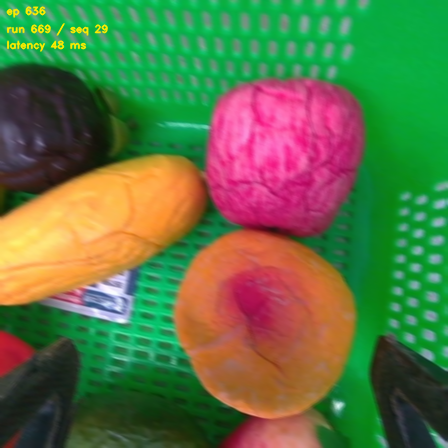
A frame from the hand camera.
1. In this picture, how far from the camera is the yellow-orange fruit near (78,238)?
Approximately 15.3 cm
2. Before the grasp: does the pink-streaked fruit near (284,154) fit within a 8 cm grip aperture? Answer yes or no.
Yes
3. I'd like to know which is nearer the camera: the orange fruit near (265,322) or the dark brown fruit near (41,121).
The orange fruit
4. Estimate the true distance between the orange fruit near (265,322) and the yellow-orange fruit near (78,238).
Approximately 8.5 cm
